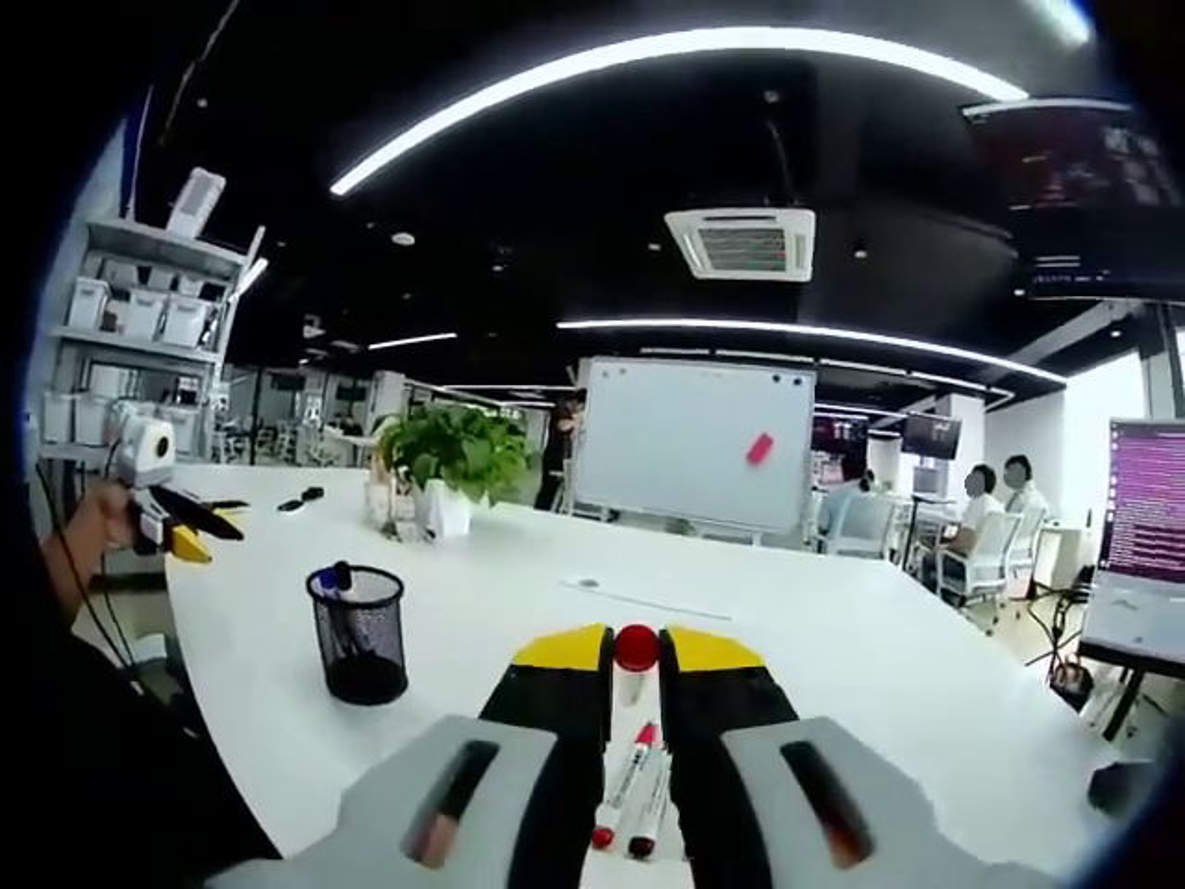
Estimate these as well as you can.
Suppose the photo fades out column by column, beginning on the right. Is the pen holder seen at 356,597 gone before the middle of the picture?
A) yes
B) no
B
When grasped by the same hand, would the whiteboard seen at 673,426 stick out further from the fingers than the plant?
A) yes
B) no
A
